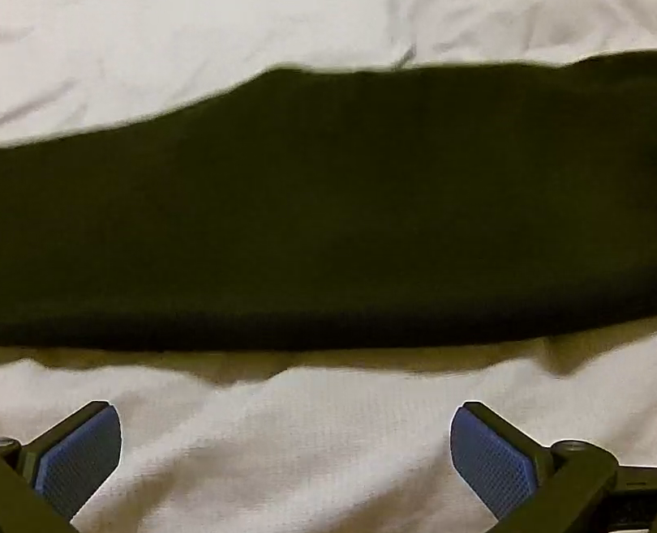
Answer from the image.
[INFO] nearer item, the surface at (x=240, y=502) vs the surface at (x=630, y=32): the surface at (x=240, y=502)
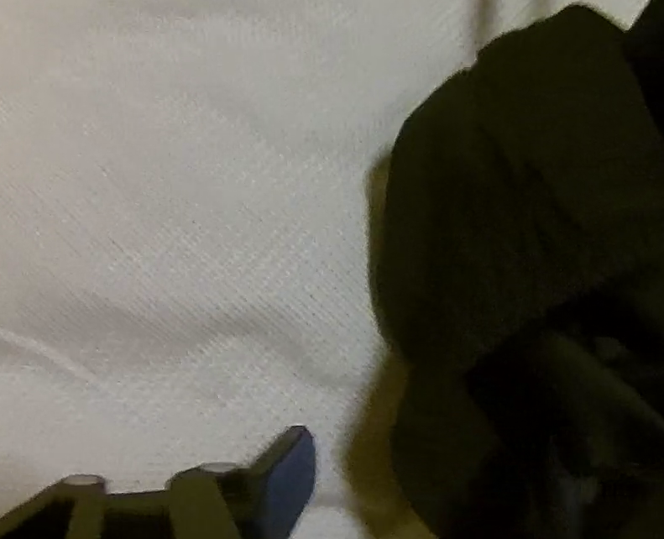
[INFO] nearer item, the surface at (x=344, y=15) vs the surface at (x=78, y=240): the surface at (x=78, y=240)
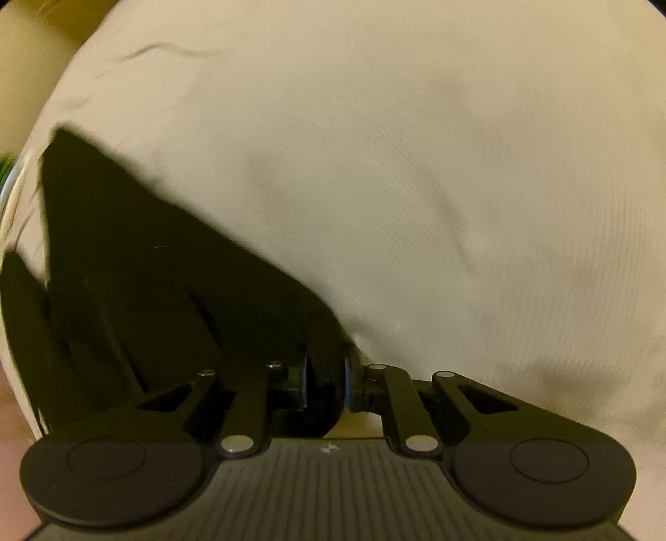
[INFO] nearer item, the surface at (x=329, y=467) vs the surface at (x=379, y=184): the surface at (x=329, y=467)
